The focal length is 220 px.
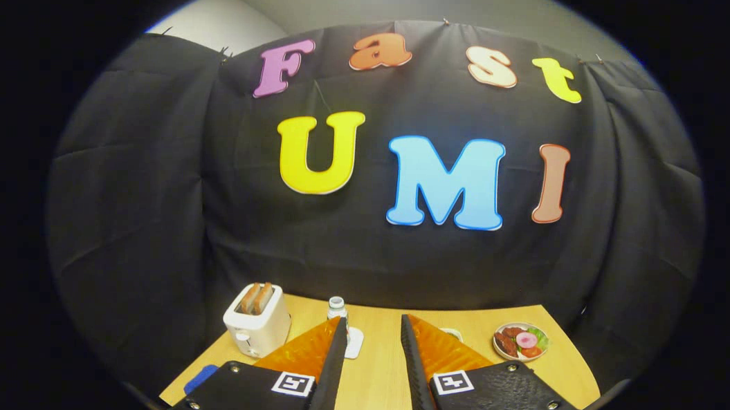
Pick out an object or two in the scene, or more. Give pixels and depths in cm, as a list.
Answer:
- food dish (520,341): 42.7 cm
- toaster (257,320): 39.3 cm
- bottle (337,308): 49.8 cm
- wooden tabletop (382,379): 37.3 cm

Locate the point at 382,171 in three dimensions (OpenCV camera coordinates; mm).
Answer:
(48, -103, 596)

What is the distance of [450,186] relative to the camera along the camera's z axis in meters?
0.571

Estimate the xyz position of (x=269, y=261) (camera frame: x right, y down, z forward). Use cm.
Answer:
(-34.1, 22.2, 71.4)

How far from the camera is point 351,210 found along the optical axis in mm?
631

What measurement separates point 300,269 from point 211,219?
1.420 ft

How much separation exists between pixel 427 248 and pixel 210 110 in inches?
38.61

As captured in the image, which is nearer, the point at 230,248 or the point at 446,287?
the point at 446,287

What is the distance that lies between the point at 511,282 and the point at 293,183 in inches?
31.97

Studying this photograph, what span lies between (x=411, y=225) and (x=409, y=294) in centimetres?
27.6

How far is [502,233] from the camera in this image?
0.574 metres

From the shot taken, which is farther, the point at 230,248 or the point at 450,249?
the point at 230,248

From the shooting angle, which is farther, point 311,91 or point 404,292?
point 404,292

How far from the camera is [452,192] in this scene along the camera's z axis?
1.881 feet

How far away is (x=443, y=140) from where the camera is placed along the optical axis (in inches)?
21.69

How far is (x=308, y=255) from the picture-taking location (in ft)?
2.241

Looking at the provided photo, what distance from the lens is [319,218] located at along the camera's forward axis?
65.1 centimetres

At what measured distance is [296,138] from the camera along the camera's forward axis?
0.611 metres
